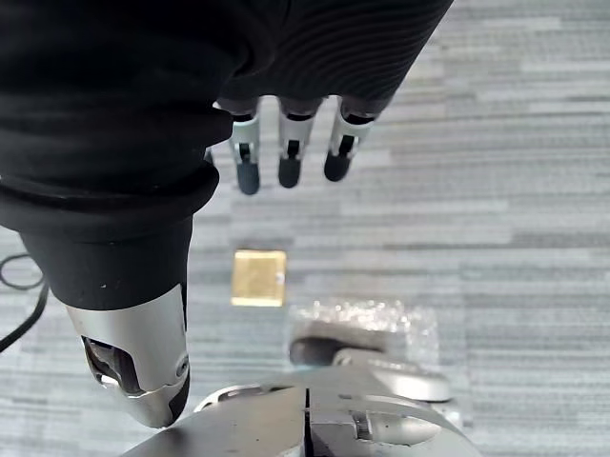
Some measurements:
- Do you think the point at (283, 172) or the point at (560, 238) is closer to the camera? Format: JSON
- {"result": "point at (283, 172)"}
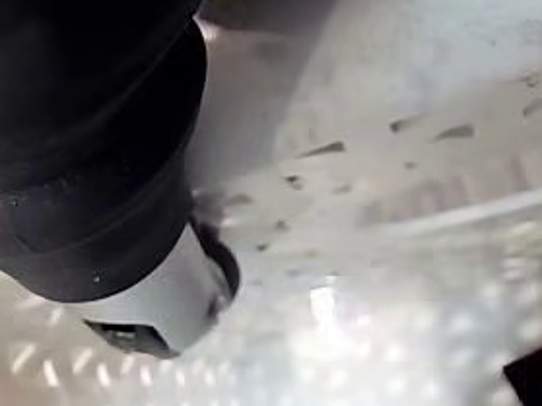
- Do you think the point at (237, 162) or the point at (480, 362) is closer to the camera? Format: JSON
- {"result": "point at (237, 162)"}
